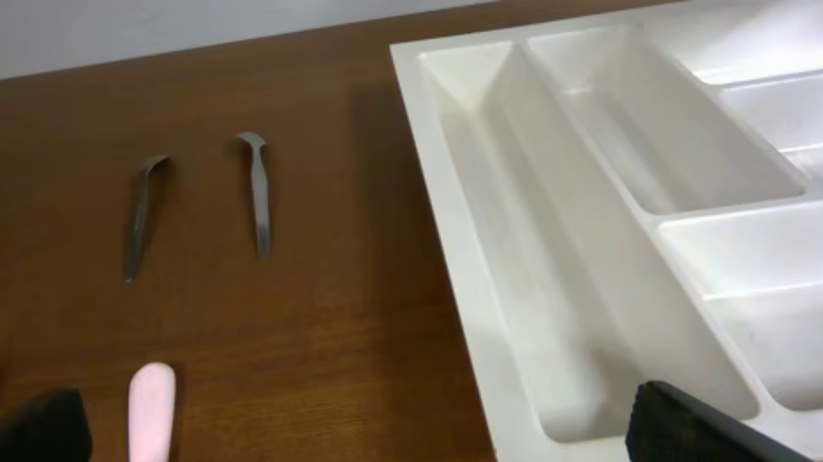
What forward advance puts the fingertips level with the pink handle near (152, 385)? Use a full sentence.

The approach-axis offset between the TCP and the pink handle near (152, 385) is 13.8 cm.

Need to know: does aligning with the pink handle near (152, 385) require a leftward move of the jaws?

yes

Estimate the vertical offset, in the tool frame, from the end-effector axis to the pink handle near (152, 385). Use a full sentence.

The TCP, moving up or down in the tool frame to center on the pink handle near (152, 385), needs to go 12.2 cm down.

